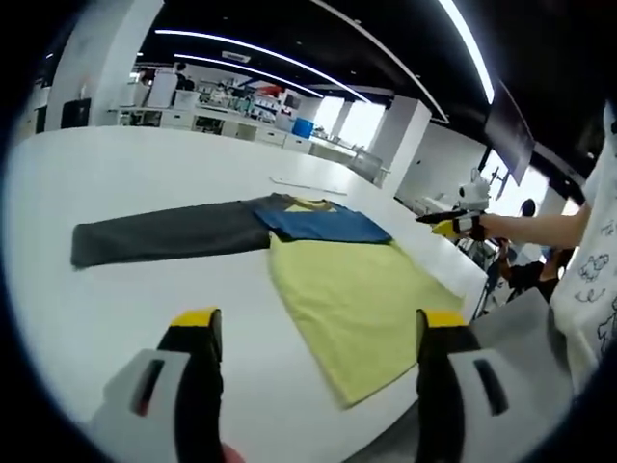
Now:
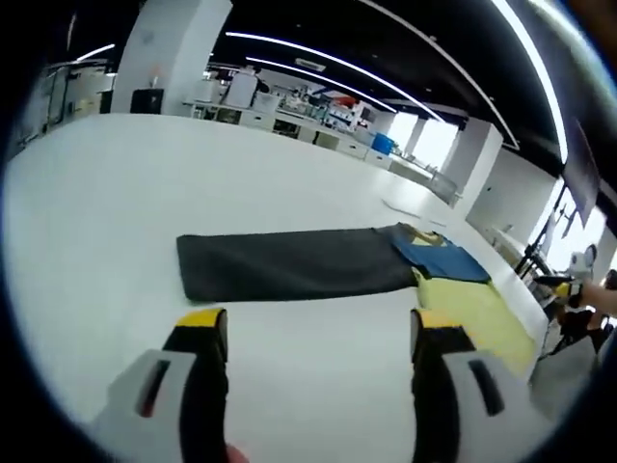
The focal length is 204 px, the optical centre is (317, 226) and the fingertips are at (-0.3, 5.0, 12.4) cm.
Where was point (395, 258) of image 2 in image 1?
[255, 224]
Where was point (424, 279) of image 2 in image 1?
[280, 240]
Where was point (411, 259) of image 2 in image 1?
[270, 224]
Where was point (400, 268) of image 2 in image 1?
[254, 232]
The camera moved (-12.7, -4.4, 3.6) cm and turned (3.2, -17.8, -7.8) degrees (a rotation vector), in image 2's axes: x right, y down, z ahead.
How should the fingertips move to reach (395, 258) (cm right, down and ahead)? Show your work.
In image 1: (255, 224)
Lens distortion: too large to triangulate
Depth ≈ 31.3 cm
Right of the camera ≈ 12.9 cm
Down from the camera ≈ 5.3 cm
From the fingertips = (right, down, depth) - fingertips = (12.9, 5.3, 31.3) - (-0.3, 5.0, 12.4) = (13.2, 0.3, 18.9) cm
Is that point where the fingertips would close? no
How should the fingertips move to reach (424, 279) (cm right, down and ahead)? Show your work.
In image 1: (280, 240)
Lens distortion: too large to triangulate
Depth ≈ 28.3 cm
Right of the camera ≈ 17.1 cm
Down from the camera ≈ 8.4 cm
From the fingertips = (right, down, depth) - fingertips = (17.1, 8.4, 28.3) - (-0.3, 5.0, 12.4) = (17.4, 3.4, 15.9) cm
Is that point where the fingertips would close? no
